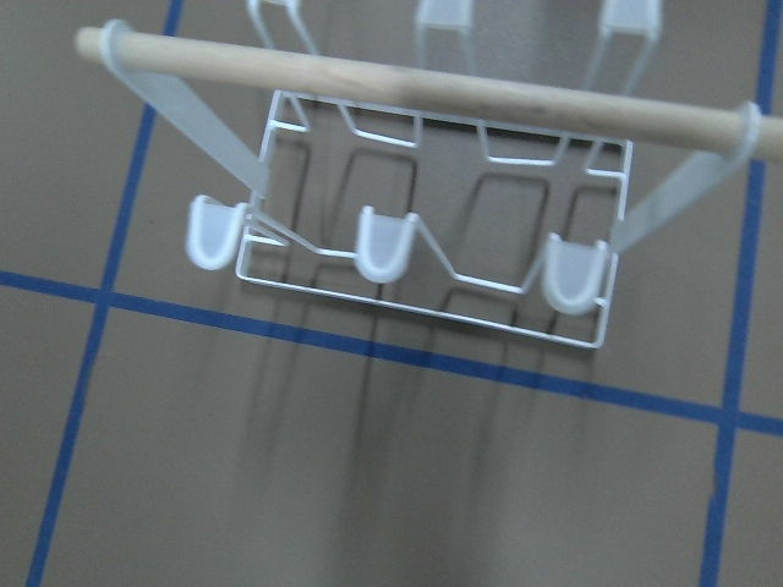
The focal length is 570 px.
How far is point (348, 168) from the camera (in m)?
0.375
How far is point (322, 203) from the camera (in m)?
0.373
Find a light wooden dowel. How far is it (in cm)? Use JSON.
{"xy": [585, 113], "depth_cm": 18.5}
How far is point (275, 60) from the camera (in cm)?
20.1
